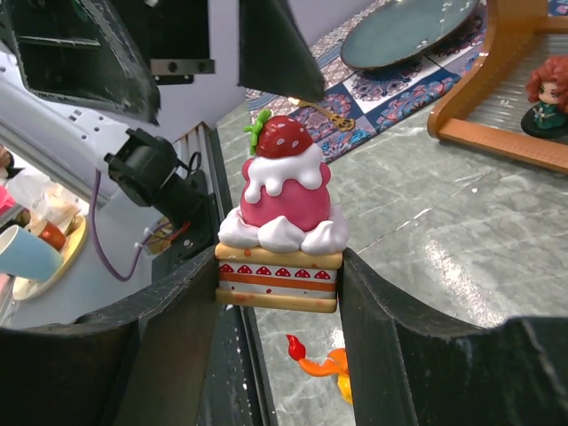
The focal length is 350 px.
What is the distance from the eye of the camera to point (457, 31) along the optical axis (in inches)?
19.35

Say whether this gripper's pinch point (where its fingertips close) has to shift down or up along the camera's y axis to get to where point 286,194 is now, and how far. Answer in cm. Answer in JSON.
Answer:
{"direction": "up", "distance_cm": 2.5}

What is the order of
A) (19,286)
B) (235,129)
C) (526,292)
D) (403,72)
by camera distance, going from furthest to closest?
(19,286)
(235,129)
(403,72)
(526,292)

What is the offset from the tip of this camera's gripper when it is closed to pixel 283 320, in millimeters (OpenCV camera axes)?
(-2, 92, 203)

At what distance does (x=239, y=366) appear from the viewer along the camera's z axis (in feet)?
0.345

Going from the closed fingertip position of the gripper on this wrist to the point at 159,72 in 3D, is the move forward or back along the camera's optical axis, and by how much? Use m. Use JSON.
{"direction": "forward", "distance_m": 0.054}

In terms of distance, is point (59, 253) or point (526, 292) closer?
point (526, 292)

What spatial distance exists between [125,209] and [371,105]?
21.04 inches

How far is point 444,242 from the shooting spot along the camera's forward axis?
313 millimetres

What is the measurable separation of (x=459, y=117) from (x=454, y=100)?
0.068 feet

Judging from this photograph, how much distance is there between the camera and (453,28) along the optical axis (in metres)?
0.465

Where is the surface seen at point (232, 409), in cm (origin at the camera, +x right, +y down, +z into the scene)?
(-1.6, 5.5, 9.6)

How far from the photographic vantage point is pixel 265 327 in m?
0.359

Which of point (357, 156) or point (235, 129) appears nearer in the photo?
point (357, 156)

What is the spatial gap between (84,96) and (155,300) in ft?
0.365

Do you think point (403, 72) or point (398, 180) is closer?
point (398, 180)

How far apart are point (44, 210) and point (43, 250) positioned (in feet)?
0.625

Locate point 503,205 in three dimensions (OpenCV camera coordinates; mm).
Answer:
(187, -5, 304)

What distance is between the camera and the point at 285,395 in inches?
11.99

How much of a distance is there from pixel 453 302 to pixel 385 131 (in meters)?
0.242

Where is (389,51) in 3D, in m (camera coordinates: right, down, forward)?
(0.154, -0.250, 0.541)

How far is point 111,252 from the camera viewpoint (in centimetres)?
63.6

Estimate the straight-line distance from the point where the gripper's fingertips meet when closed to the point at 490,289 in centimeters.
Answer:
20.5

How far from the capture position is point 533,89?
28.5 centimetres

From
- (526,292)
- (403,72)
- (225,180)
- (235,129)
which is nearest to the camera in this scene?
(526,292)

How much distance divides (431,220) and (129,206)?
0.612m

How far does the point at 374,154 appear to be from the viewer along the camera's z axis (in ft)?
1.409
